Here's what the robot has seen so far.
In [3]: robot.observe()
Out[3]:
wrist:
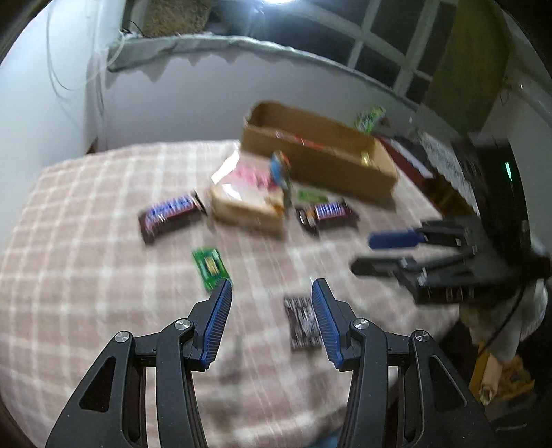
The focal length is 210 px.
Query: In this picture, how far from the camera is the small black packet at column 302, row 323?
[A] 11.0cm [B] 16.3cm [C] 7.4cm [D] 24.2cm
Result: [B] 16.3cm
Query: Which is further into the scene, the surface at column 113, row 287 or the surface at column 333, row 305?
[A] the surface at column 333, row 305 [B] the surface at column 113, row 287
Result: [B] the surface at column 113, row 287
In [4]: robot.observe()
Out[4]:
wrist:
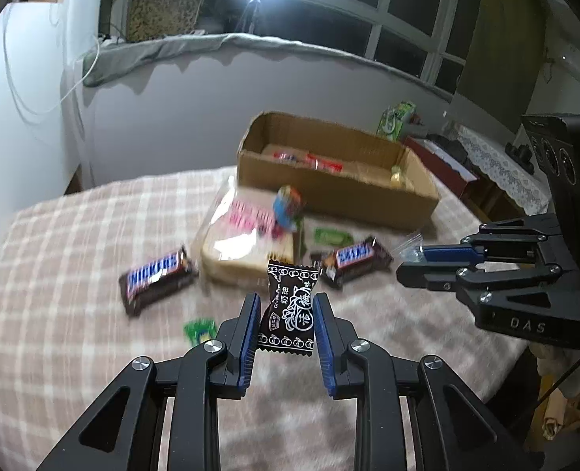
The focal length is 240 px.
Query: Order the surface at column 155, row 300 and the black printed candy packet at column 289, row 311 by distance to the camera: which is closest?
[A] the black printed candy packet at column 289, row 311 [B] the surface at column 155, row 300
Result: [A] the black printed candy packet at column 289, row 311
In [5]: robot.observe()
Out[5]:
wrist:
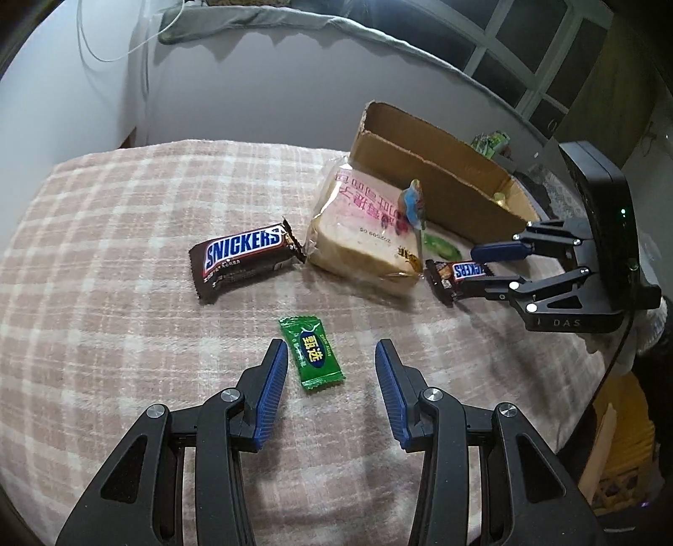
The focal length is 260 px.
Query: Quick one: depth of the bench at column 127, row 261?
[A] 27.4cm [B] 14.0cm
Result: [B] 14.0cm
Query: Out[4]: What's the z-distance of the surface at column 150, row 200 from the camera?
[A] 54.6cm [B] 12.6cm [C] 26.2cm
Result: [C] 26.2cm
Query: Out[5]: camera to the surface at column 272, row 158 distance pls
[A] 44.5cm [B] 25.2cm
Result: [B] 25.2cm
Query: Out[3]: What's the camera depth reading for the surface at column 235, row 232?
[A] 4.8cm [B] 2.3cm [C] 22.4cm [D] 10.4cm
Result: [C] 22.4cm
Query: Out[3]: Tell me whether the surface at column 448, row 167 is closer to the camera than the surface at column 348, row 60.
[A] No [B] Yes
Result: [B] Yes
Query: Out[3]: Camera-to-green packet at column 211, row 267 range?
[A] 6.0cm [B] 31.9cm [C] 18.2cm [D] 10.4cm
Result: [C] 18.2cm
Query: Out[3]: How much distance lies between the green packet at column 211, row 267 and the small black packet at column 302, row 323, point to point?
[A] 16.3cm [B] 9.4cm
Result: [B] 9.4cm
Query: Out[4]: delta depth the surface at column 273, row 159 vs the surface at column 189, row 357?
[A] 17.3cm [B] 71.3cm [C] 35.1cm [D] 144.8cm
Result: [A] 17.3cm
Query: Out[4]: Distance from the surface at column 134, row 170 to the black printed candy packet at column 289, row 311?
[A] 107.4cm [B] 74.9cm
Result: [B] 74.9cm
